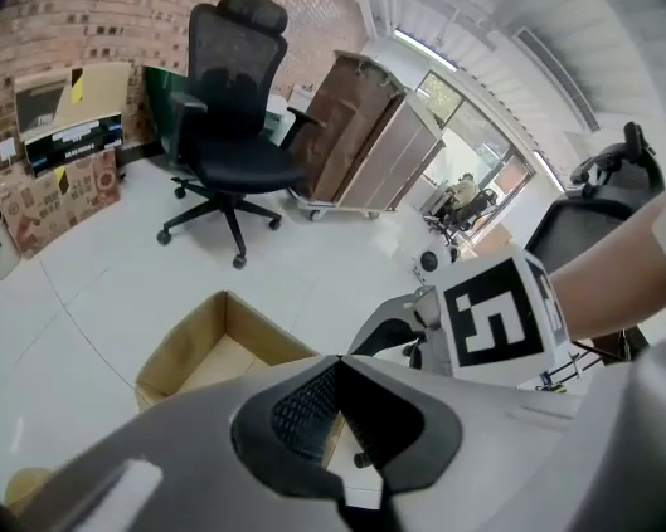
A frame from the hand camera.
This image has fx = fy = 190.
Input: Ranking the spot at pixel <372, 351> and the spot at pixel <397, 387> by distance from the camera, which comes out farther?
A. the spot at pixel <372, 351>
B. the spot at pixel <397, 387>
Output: A
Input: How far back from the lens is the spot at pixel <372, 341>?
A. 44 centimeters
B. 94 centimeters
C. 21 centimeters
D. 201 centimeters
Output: C
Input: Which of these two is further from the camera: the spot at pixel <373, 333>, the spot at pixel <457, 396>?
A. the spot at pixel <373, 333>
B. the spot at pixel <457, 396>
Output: A
